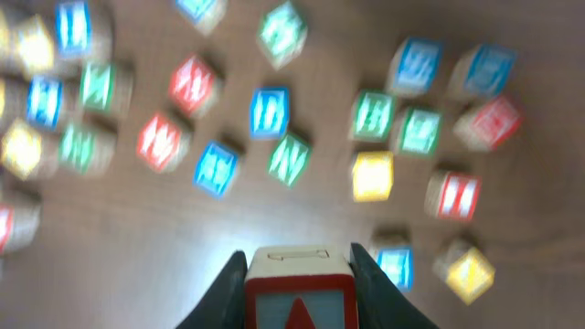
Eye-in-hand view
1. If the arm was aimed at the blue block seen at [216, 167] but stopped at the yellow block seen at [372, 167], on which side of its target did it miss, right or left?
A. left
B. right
B. right
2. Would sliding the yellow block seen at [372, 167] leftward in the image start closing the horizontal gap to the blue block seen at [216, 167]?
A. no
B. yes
B. yes
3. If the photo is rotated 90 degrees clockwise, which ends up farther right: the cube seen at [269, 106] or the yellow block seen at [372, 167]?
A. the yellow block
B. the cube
B. the cube
